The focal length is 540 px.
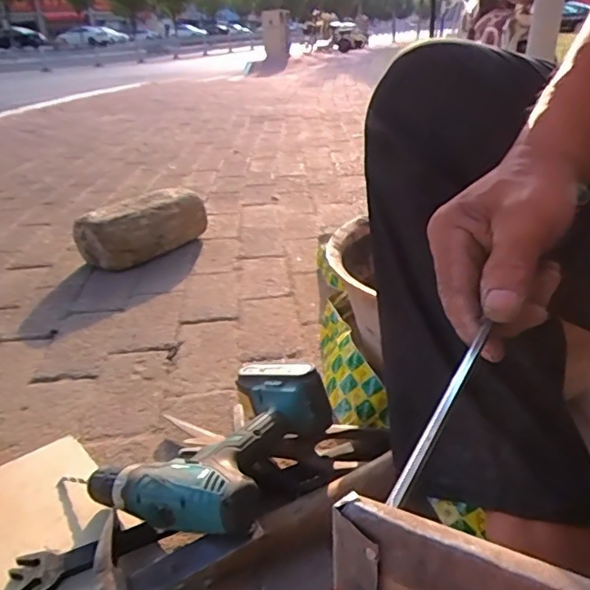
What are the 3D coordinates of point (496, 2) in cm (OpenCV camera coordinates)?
(88.4, -127.8, 234.4)

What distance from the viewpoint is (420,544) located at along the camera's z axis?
7.19 inches

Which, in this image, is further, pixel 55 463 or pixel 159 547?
pixel 55 463

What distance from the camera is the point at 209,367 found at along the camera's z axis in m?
0.77

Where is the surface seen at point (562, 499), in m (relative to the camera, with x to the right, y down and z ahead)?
(0.181, 0.139, 0.363)

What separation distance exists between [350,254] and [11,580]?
550 mm

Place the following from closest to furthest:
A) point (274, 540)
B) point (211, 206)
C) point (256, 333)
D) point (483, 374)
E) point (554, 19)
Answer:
point (483, 374) < point (274, 540) < point (256, 333) < point (211, 206) < point (554, 19)

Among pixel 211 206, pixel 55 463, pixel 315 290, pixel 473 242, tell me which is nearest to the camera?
pixel 473 242

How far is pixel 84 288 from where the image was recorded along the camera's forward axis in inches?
39.97

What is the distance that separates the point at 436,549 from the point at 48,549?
0.43m

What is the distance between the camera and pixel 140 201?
1.15 m

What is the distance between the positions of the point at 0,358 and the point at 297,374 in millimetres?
511

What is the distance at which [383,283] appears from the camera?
1.637 feet

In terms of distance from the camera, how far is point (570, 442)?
0.38 metres

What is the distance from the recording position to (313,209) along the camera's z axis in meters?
1.42

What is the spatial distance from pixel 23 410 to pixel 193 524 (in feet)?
1.23

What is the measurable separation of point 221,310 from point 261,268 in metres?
0.18

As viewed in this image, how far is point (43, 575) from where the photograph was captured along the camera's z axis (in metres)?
0.46

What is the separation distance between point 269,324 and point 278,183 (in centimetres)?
85.5

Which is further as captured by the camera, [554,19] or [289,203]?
[554,19]

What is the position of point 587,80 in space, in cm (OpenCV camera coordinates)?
(18.9, -13.8, 34.5)

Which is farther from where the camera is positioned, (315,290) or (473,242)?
(315,290)

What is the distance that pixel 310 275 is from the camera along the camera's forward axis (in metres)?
1.02
